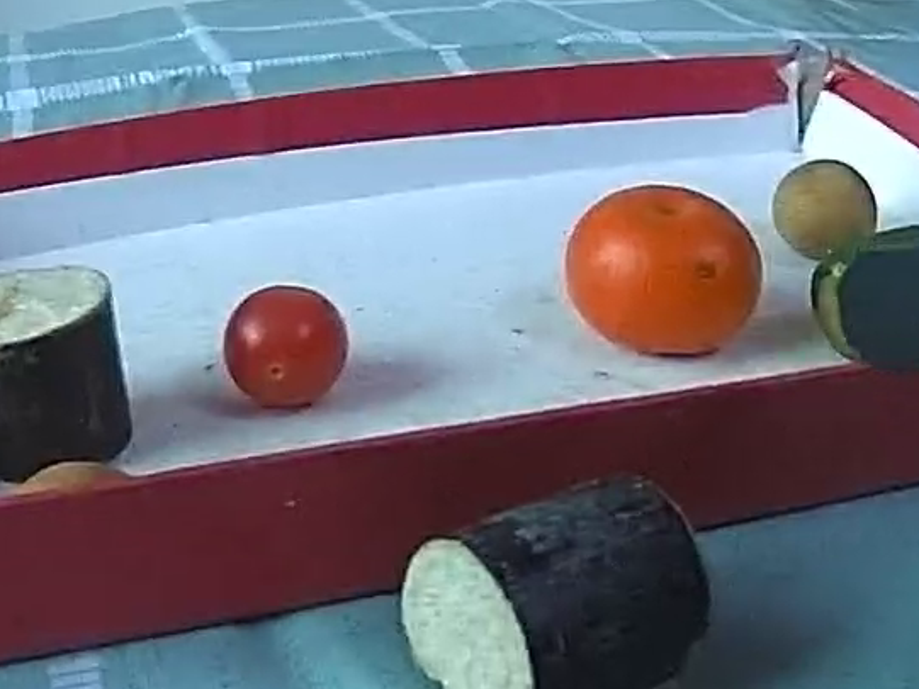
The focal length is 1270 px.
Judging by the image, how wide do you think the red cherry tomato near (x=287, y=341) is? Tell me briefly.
I'd say 2.6 cm.
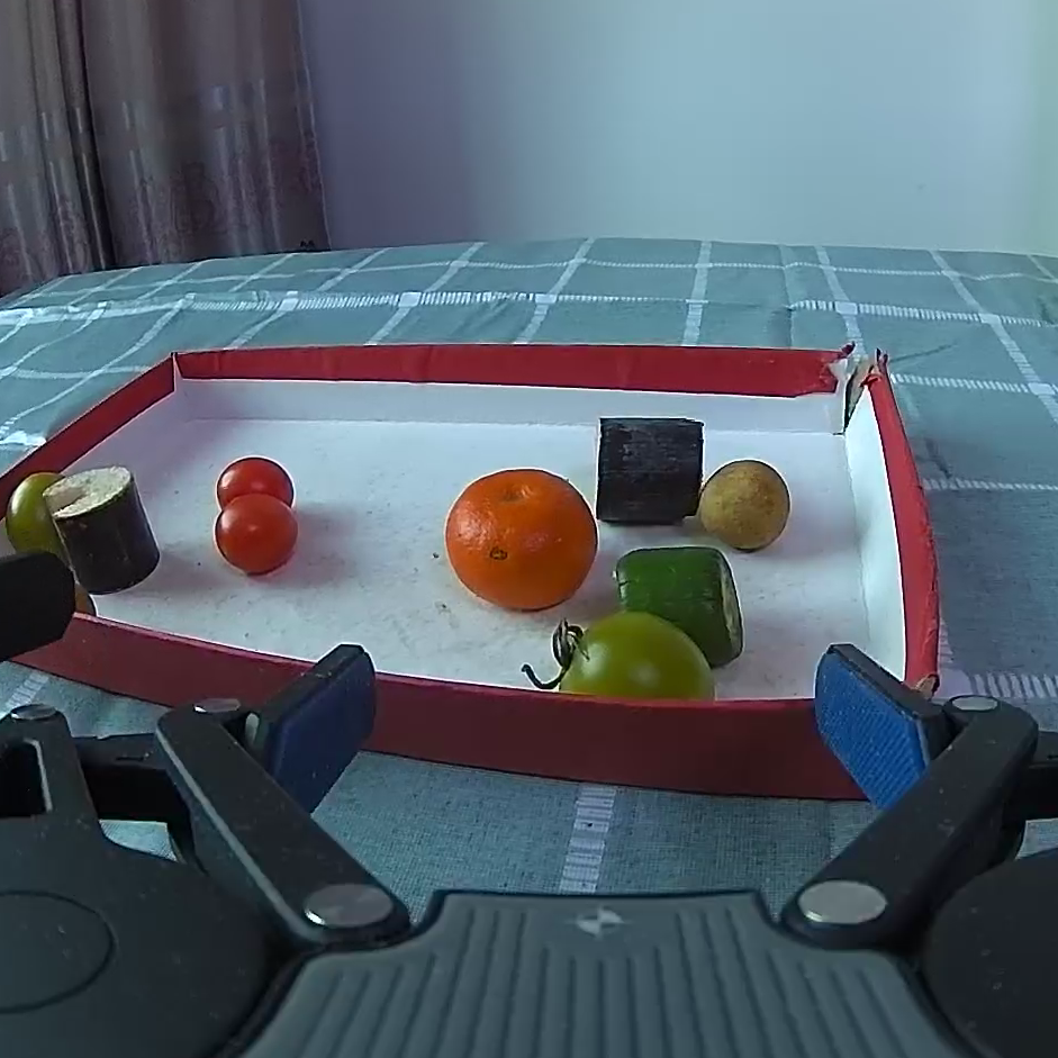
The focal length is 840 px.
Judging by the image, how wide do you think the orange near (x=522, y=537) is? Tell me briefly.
I'd say 4.5 cm.
